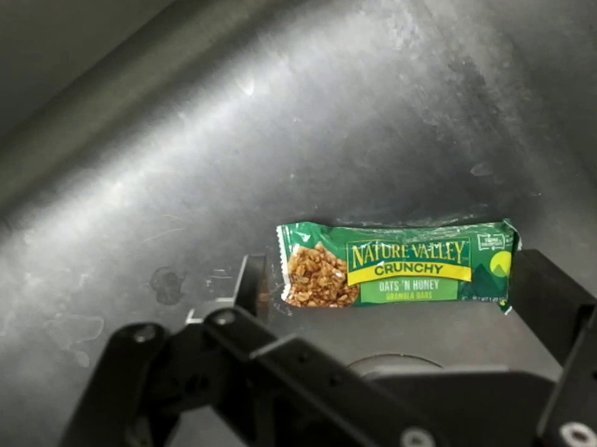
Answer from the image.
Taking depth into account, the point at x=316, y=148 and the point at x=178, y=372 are 6.8in apart.
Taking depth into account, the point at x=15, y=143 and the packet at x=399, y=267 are 8.6in apart.
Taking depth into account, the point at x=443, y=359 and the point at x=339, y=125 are 6.3in apart.
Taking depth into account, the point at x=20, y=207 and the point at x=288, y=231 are 6.2in apart.
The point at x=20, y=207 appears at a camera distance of 10.5in.
